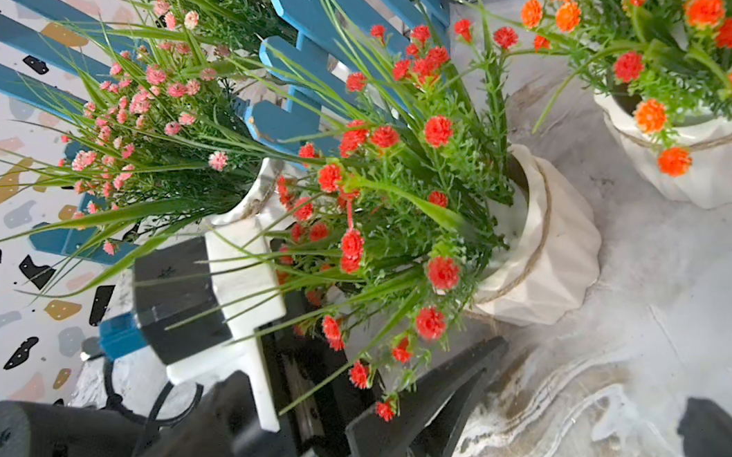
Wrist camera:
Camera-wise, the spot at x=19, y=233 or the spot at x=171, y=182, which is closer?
Looks like the spot at x=171, y=182.

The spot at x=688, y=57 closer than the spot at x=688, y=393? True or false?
true

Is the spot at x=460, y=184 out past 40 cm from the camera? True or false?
false

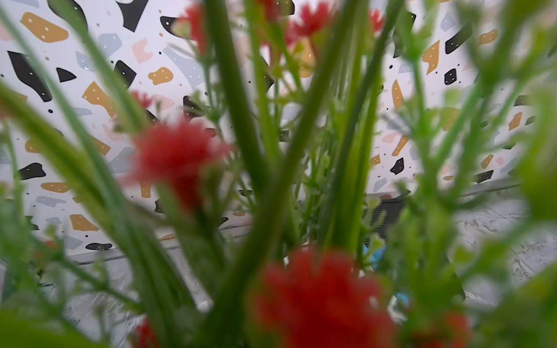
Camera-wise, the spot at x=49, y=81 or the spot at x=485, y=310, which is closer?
Looks like the spot at x=485, y=310.

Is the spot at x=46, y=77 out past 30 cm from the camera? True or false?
true

